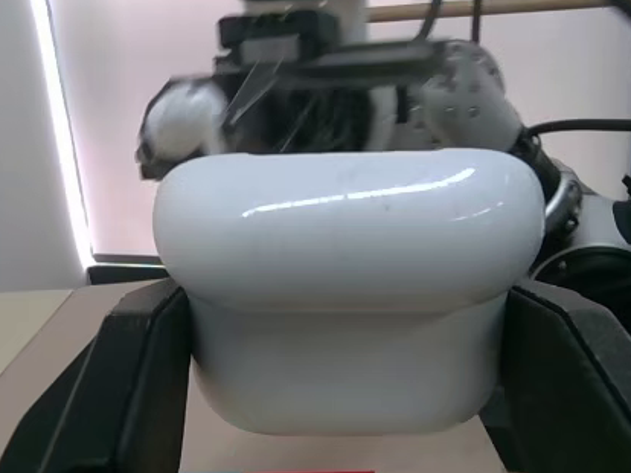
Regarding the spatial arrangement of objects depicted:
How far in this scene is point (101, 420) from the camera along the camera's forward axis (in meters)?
0.06

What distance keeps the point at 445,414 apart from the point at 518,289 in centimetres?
2.3

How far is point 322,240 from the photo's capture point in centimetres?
7.9

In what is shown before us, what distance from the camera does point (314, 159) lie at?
8.7cm

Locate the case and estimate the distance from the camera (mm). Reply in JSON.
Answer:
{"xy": [348, 284], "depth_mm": 81}

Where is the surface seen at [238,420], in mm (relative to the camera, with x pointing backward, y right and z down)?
(-98, -13, 31)

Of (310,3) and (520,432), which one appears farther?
(310,3)

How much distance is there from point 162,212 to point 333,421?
0.04m

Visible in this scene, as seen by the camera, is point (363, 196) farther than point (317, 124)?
No

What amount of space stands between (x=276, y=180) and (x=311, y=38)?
0.13 m

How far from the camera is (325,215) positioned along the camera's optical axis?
0.08m

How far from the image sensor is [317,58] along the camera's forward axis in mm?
198

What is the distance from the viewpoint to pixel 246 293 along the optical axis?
0.272ft

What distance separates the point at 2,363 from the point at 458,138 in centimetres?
45.8

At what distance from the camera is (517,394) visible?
9.0cm

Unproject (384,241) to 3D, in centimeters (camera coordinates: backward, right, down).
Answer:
(-7.9, 0.9, 0.1)

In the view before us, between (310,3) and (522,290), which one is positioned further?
(310,3)

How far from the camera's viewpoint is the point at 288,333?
0.300 feet
